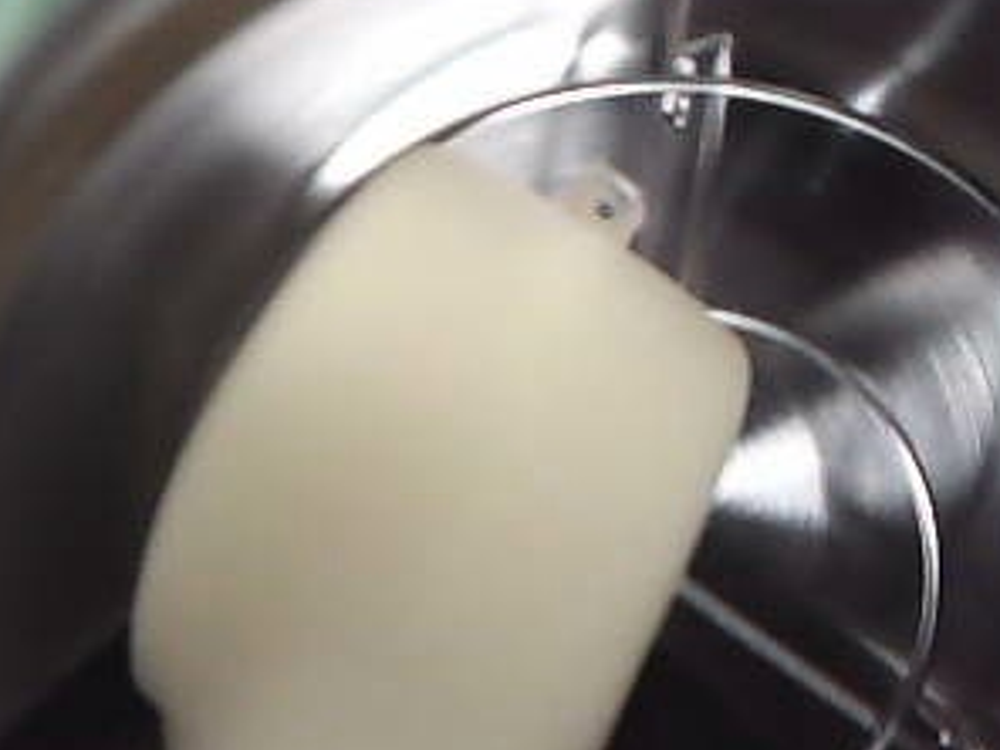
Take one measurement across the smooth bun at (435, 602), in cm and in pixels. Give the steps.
True size ~ 3.1 cm
Endpoints: (166, 487), (629, 685)
Apparent size = sqrt((629 - 166)**2 + (685 - 487)**2) = 504 px
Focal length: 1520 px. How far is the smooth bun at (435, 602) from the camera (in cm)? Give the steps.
Distance = focal length * true size / apparent size = 1520 * 3.1 / 504 = 9.3 cm
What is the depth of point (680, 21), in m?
0.17
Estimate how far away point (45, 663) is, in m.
0.15
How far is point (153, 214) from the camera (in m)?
0.17
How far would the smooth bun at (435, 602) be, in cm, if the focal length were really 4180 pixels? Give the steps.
Distance = focal length * true size / apparent size = 4180 * 3.1 / 504 = 25.7 cm
